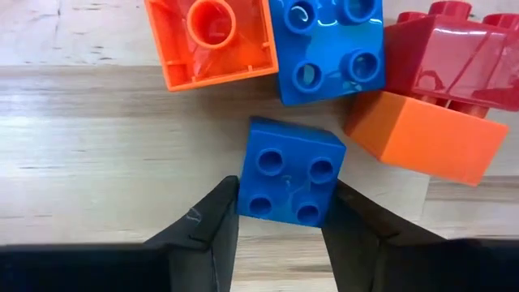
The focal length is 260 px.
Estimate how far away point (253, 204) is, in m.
0.090
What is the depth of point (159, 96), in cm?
9.5
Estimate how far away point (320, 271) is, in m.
0.123
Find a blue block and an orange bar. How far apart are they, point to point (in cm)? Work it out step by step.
Blue block: at (294, 156), depth ≈ 8.5 cm
Orange bar: at (424, 138), depth ≈ 7.1 cm
Offset across the image ≈ 3.4 cm
Depth offset = 8.5 - 7.1 = 1.4 cm
Distance = √(offset across the image² + depth offset²) = √(3.4² + 1.4²) = 3.7 cm
